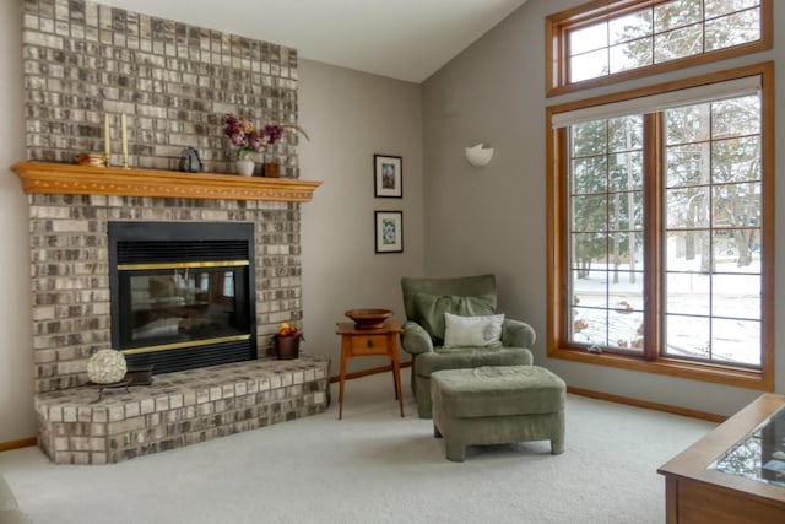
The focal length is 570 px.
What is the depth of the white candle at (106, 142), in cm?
362.0
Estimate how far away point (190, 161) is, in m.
3.926
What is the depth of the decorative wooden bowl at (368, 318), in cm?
408.4
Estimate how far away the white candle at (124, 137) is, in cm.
363.9
